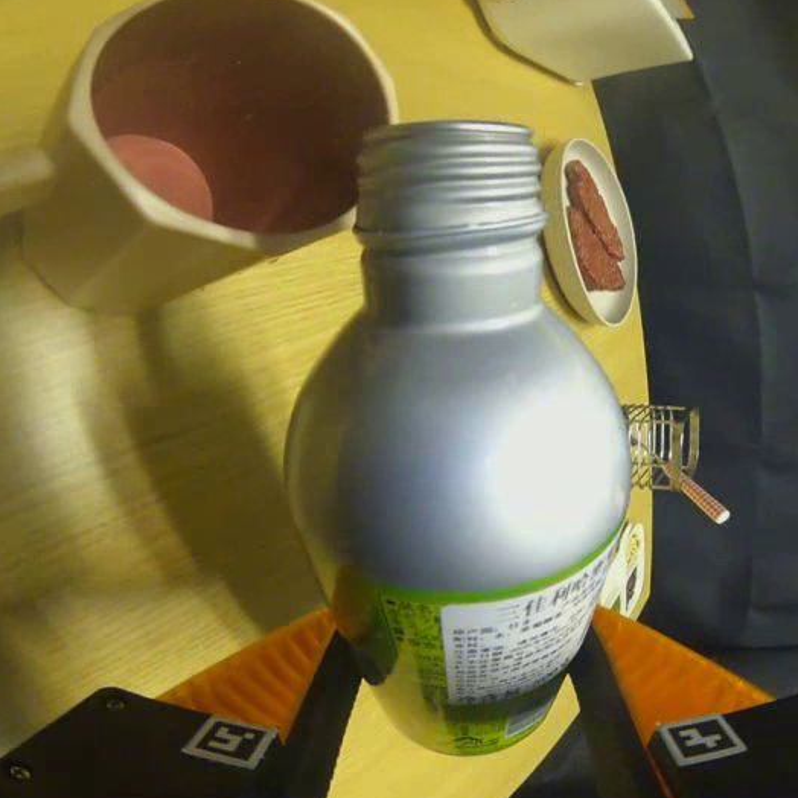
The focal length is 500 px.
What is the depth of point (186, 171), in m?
0.161
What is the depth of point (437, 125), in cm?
6.3
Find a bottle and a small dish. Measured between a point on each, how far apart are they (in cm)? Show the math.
Bottle: at (462, 456), depth ≈ 7.1 cm
Small dish: at (591, 236), depth ≈ 46.3 cm
Gap in the image plane ≈ 24.4 cm
Depth gap = 46.3 − 7.1 = 39.2 cm
Total distance = √(gap in the image plane² + depth gap²) = √(24.4² + 39.2²) = 46.2 cm
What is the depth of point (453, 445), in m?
0.071
